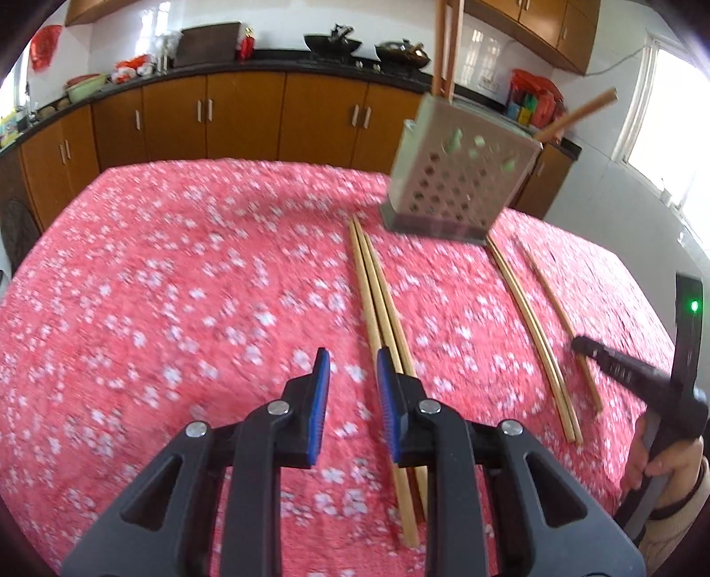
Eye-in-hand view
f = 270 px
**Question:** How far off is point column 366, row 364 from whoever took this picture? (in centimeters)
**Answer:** 16.9 cm

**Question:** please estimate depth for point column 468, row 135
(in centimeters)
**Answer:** 19.7 cm

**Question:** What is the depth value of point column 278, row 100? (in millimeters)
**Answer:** 1012 mm

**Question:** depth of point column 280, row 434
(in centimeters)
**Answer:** 6.8 cm

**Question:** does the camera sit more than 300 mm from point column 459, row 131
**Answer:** no

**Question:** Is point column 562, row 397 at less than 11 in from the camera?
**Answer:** yes

